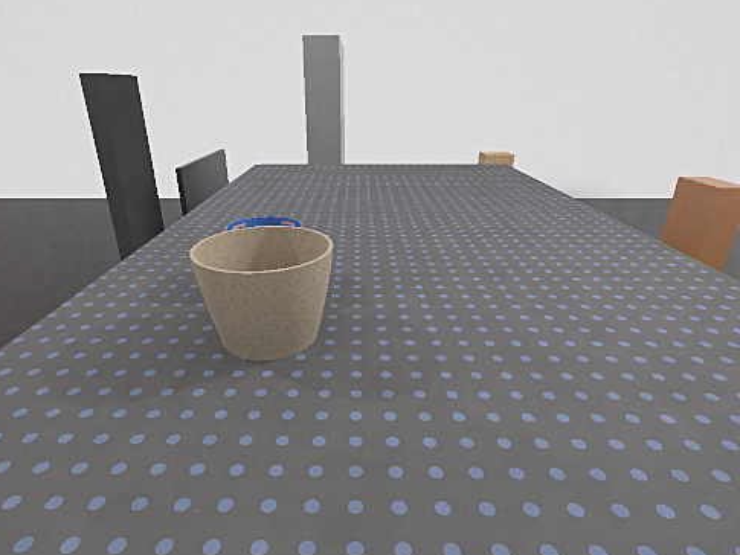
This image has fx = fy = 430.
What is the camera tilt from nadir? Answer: around 66 degrees
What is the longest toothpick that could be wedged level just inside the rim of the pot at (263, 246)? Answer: around 5.0 inches
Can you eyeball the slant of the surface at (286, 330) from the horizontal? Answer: around 77 degrees
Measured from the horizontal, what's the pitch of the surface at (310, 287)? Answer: around 81 degrees
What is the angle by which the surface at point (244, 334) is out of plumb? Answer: around 13 degrees
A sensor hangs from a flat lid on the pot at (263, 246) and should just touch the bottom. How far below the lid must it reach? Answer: around 3.6 inches
